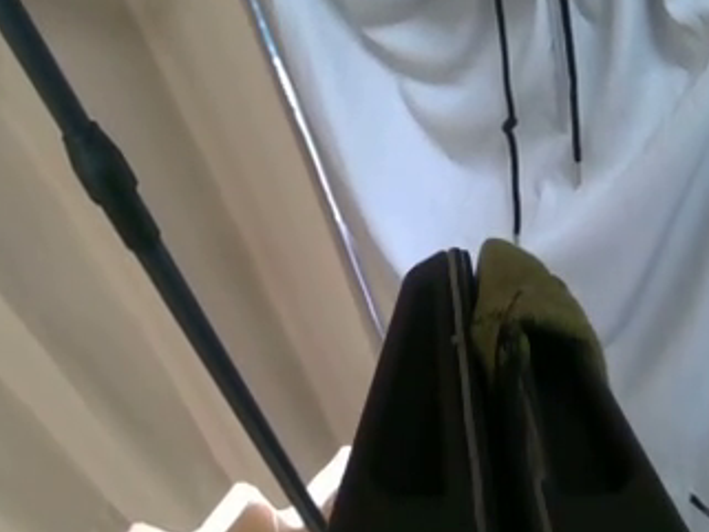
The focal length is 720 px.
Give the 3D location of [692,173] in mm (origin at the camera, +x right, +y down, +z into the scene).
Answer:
(213, -59, 441)

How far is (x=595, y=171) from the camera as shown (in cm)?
50.1

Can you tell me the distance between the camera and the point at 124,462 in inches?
45.56

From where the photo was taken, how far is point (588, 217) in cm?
52.1

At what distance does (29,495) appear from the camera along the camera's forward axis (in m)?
1.16

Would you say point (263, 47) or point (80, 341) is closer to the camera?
point (263, 47)

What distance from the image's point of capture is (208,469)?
3.963ft

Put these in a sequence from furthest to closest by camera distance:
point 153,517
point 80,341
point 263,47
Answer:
point 153,517 > point 80,341 > point 263,47

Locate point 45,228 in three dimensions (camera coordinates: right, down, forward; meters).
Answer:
(-0.362, -0.043, 0.883)

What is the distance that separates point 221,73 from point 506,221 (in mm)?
375

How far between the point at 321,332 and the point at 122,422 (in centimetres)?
33.7

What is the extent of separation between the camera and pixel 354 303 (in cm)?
102.5

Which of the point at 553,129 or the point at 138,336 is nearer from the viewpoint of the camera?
the point at 553,129

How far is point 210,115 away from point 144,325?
32.7 centimetres

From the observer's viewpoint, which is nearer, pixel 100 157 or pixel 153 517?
pixel 100 157

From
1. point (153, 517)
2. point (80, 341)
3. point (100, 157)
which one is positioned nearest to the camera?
point (100, 157)

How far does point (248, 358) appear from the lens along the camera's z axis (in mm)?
1034

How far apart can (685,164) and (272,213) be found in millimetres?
566

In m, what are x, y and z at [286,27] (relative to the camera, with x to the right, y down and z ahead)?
(-0.059, -0.207, 0.648)

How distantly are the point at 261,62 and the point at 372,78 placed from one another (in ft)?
0.69

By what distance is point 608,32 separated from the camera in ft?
1.43

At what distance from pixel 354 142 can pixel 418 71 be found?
9.7cm

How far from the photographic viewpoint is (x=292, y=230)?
0.93 m
